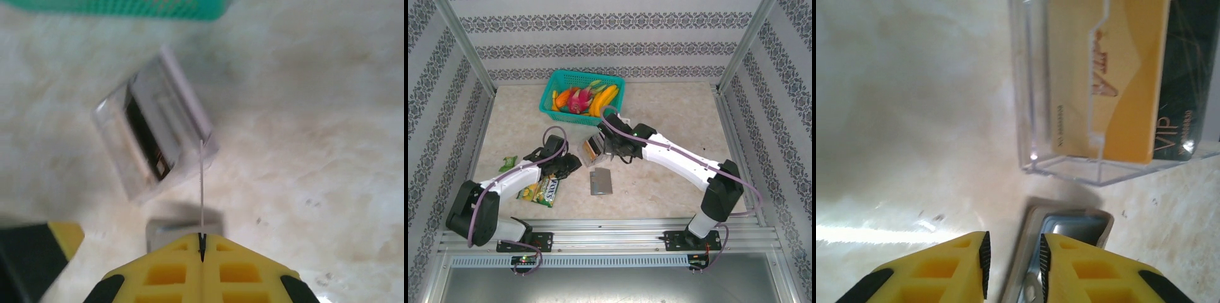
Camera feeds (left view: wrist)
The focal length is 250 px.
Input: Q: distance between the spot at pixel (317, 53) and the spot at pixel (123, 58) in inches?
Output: 8.6
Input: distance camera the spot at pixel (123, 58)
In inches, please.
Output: 11.7
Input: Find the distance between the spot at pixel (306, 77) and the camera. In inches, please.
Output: 10.0
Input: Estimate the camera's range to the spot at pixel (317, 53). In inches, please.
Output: 9.9
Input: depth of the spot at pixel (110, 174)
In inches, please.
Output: 11.5
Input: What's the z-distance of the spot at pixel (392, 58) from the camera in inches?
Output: 9.4
